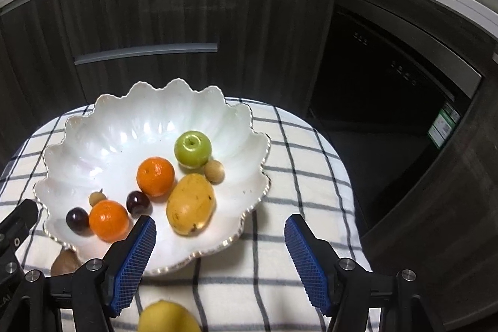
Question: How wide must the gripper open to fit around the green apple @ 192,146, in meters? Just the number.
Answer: 0.046

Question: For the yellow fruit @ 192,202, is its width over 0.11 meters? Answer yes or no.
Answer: No

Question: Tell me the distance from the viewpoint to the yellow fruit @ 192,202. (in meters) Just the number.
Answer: 0.232

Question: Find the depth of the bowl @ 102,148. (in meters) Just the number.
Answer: 0.315

